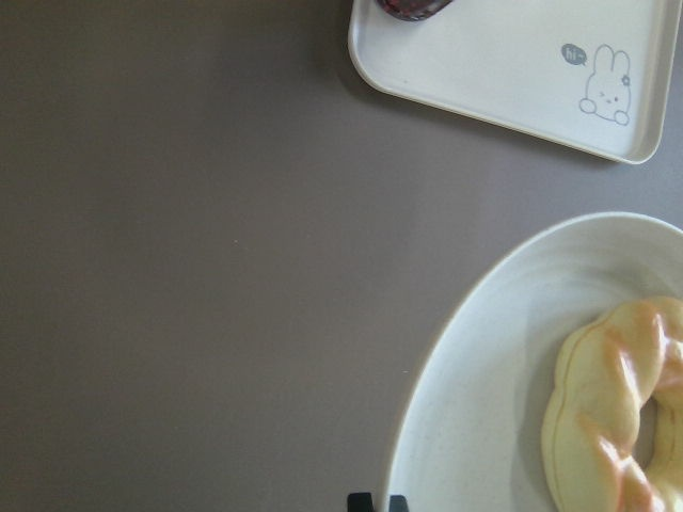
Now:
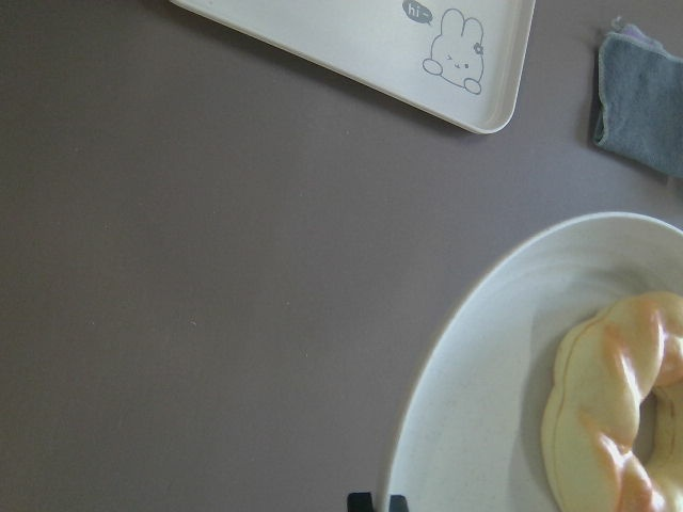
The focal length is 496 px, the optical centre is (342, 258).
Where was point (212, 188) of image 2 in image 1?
[416, 253]
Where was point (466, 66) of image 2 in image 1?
[616, 99]
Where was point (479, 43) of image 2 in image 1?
[626, 74]
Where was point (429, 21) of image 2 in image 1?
[584, 62]
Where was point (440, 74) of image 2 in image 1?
[594, 111]
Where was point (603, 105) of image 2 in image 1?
out of view
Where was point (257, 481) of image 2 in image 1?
hidden
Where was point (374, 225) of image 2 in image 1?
hidden
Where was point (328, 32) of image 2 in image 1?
[500, 90]
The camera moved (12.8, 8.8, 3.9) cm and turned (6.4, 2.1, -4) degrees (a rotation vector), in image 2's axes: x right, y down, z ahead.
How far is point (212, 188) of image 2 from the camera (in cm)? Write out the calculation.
In image 1: (416, 253)
Lens distortion: small
Corrected for the turn = (416, 253) rotated by (-6.4, -2.1, 4) degrees = (396, 313)
Parallax in x = 396 - 212 = 184 px
Pixels from centre = 396 - 342 = 54 px
Depth = (focal length * move right - pixels from centre * move ahead) / parallax = (496 * 12.8 - 54 * 3.9) / 184 = (6348.8 - 210.6) / 184 = 6138.2 / 184 = 33.4 cm
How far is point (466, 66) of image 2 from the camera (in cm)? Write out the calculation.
In image 1: (616, 99)
Lens distortion: small
Corrected for the turn = (616, 99) rotated by (-6.4, -2.1, 4) degrees = (594, 178)
Parallax in x = 594 - 466 = 128 px
Pixels from centre = 594 - 342 = 252 px
Depth = (focal length * move right - pixels from centre * move ahead) / parallax = (496 * 12.8 - 252 * 3.9) / 128 = (6348.8 - 982.8) / 128 = 5366 / 128 = 41.9 cm
